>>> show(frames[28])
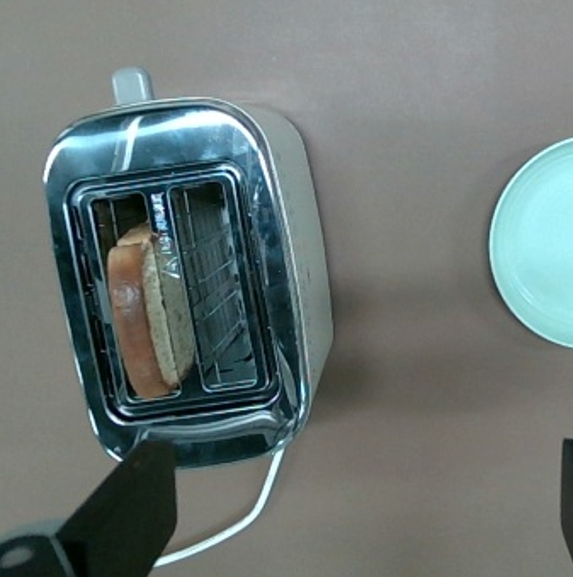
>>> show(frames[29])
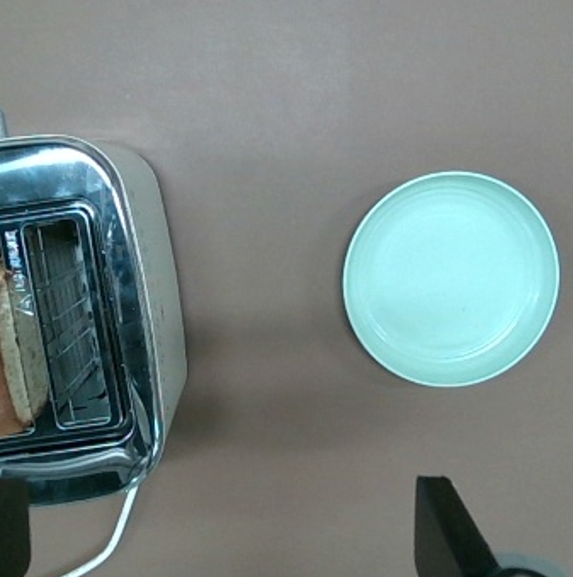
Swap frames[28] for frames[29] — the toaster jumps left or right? Left.
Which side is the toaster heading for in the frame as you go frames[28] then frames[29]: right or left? Left.
